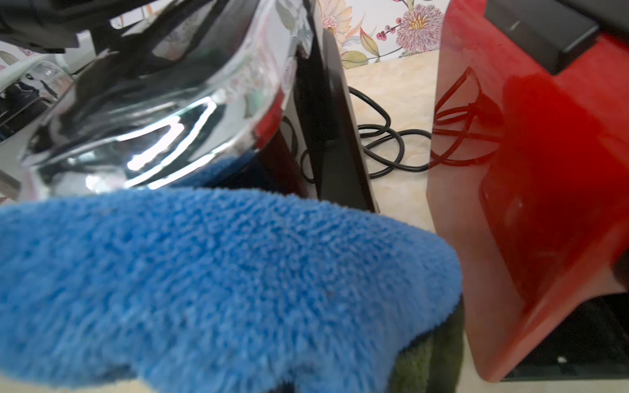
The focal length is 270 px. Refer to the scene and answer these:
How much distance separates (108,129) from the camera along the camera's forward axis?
0.240 ft

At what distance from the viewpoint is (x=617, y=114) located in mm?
78

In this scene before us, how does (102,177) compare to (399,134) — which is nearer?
(102,177)

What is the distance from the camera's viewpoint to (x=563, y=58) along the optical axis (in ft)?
0.313

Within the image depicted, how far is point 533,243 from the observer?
0.364 feet

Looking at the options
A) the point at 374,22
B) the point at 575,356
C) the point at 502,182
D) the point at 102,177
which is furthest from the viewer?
the point at 374,22

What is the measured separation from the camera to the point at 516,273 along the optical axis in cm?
12.6

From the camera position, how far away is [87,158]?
0.233ft

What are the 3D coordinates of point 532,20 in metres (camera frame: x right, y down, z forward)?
(0.088, -0.066, 0.111)

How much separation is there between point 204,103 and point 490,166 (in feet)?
0.460

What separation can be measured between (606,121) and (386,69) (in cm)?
50.7

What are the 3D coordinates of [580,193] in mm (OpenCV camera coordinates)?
(86, -1, 87)

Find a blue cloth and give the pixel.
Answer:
(189, 283)

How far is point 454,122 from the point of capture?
193 mm

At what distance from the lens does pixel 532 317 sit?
118mm

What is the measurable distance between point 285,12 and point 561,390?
0.855 feet

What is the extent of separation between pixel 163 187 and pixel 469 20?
181 millimetres
